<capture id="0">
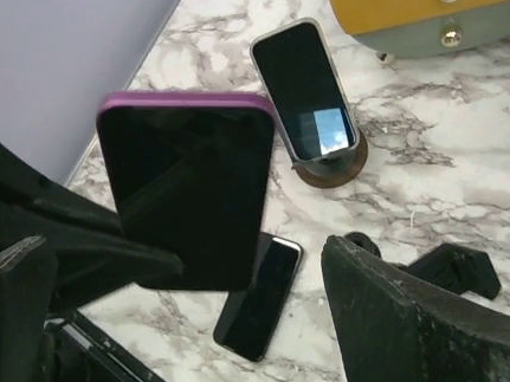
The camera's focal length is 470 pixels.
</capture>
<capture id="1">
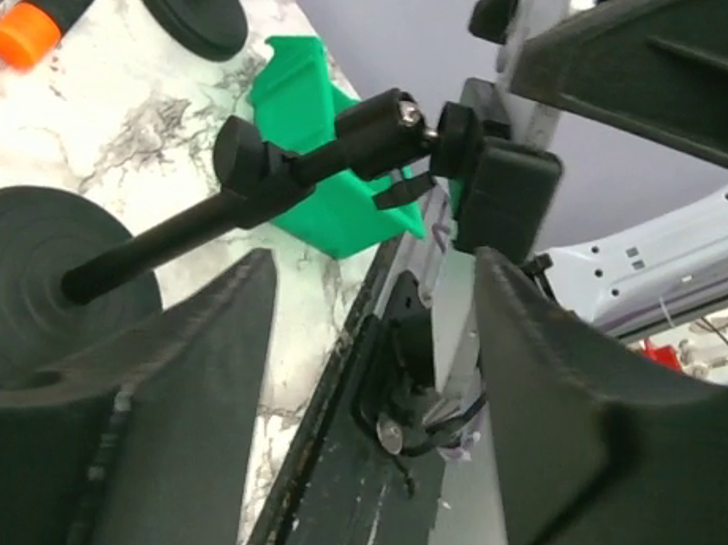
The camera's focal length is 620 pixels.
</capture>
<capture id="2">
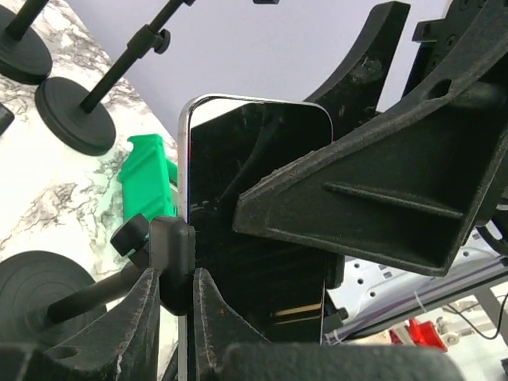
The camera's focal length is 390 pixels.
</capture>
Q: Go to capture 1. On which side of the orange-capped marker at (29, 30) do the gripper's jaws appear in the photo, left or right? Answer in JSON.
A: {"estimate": "right"}
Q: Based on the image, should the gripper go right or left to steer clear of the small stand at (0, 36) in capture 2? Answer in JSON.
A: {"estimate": "right"}
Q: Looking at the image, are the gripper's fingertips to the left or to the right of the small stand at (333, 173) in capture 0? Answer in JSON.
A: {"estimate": "left"}
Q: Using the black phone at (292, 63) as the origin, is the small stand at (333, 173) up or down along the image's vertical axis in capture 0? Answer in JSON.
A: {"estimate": "down"}
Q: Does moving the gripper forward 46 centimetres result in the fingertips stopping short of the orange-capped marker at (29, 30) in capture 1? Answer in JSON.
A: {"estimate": false}
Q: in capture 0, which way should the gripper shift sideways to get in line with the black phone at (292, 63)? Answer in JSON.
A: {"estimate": "right"}
